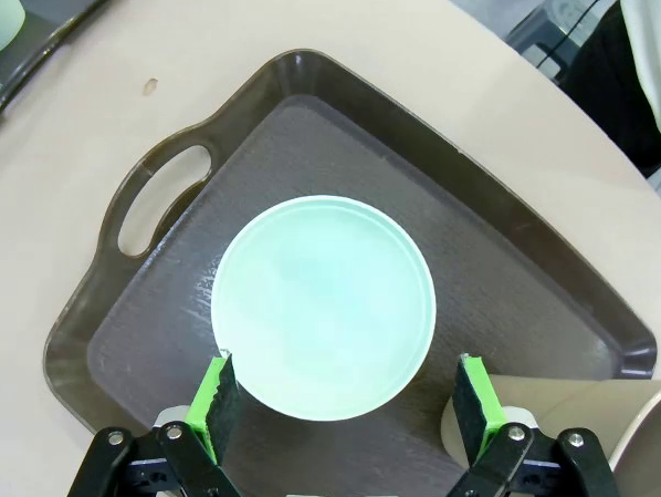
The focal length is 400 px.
**Question:** Please tell me the depth of the bowl seen at (325, 307) as seen from the camera. (in cm) Answer in a sentence.
**Answer:** The bowl seen at (325, 307) has a depth from the camera of 21.5cm.

**Question:** What's the length of the vector from the bowl seen at (325, 307) to the mat seen at (512, 276) (cm)? Answer in a sentence.
**Answer:** Between the bowl seen at (325, 307) and the mat seen at (512, 276), the distance is 13.8cm.

**Question:** Please compute the straight-line distance between the point at (433, 342) and the point at (142, 122). (in cm) Answer in a sentence.
**Answer:** The actual distance between the point at (433, 342) and the point at (142, 122) is close to 25.2cm.

**Question:** How far from the camera would you say the point at (85, 9) is (cm)? Answer in a sentence.
**Answer:** The z-distance from the camera to the point at (85, 9) is 24.8cm.

**Question:** Which object has the greater depth, the point at (433, 342) or the point at (126, 451)? Answer in a sentence.
**Answer:** Of the point at (433, 342) and the point at (126, 451), the one farther from the camera is the point at (433, 342).

